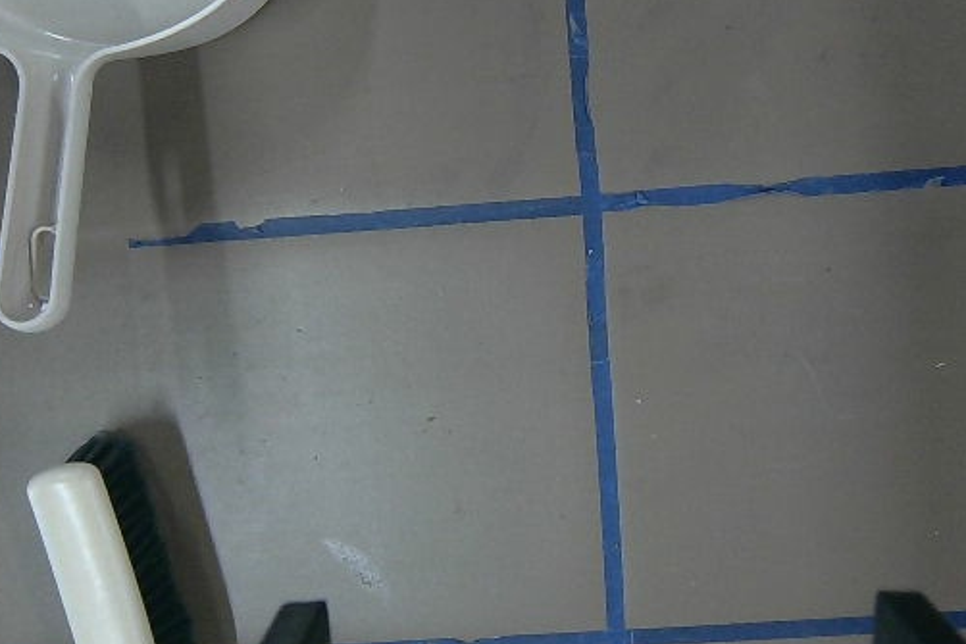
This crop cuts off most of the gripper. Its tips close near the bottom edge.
Depth-wise, along the approach, the handle seen at (31,295) lies in front of the fingers by 25.2 centimetres.
Lining the jaws up with the handle seen at (31,295) requires a translation of 24.0 centimetres to the left and 3.0 centimetres up.
